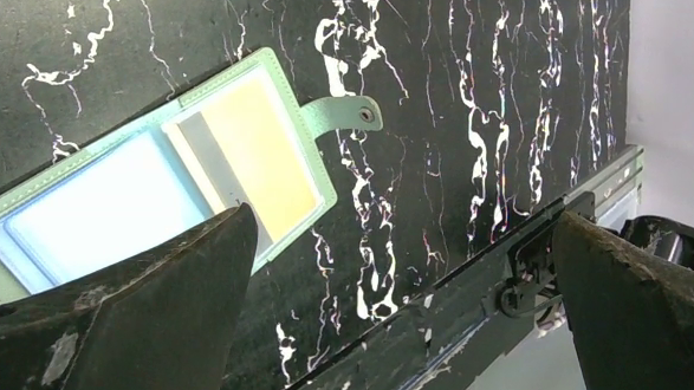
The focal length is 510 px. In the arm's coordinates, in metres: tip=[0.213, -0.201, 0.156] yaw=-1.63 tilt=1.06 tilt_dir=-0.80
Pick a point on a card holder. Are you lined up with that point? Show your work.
Card holder: at (216, 150)
Where the gripper would land, going straight down: (176, 161)
Gap right in the image ≈ 0.019 m
Gap up in the image ≈ 0.002 m
Image right, in the arm's axes = (cos(yaw), sin(yaw)) = (cos(-1.63), sin(-1.63)) = (-0.059, -0.998)
Image up, in the arm's axes = (-sin(yaw), cos(yaw)) = (0.998, -0.059)
Move = gap right × image right + gap up × image up = 0.019 × (-0.059, -0.998) + 0.002 × (0.998, -0.059) = (0.001, -0.019) m
New position = tip + move = (0.213, -0.201) + (0.001, -0.019) = (0.214, -0.220) m
Distance to move = √(0.001² + (-0.019)²) = 0.019 m
Lined up (within 0.02 m)? 0.019 < 0.02, so yes
